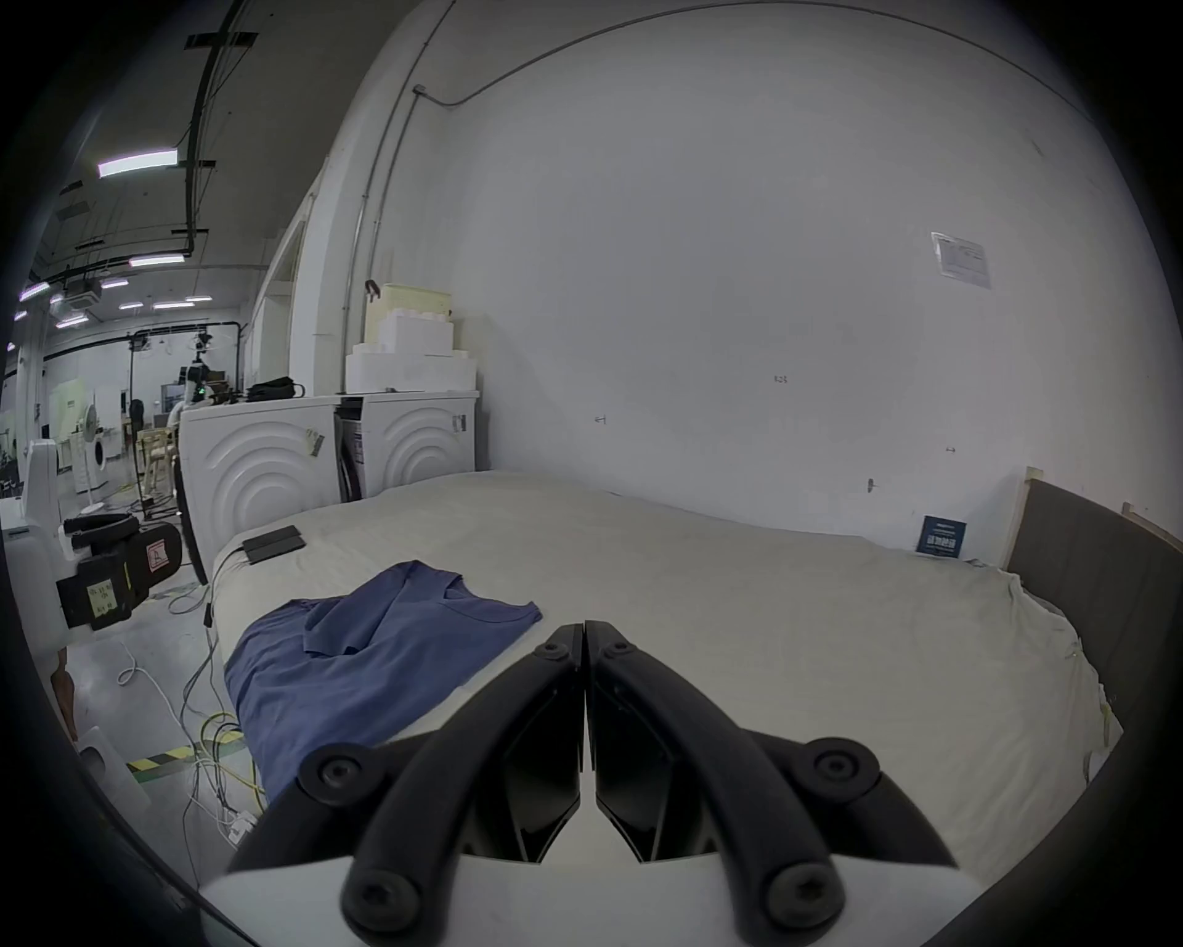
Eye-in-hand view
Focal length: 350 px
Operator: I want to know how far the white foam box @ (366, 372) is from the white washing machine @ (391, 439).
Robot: 27.2 centimetres
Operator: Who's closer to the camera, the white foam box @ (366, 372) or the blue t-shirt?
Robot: The blue t-shirt
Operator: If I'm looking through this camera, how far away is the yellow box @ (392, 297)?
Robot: 124.7 centimetres
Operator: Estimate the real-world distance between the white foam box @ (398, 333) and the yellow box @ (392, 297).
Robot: 27.5 centimetres
